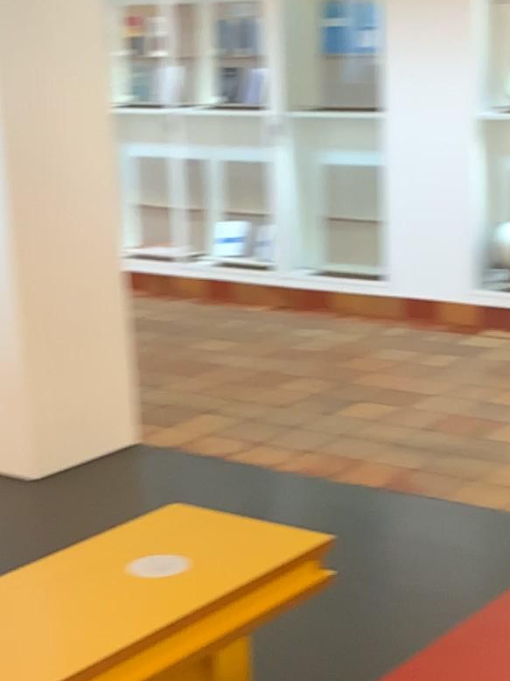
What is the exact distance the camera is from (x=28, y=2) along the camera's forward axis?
5161 mm

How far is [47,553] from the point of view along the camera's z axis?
4.44 m

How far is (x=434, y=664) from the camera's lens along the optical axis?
2538 millimetres

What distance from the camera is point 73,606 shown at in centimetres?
290
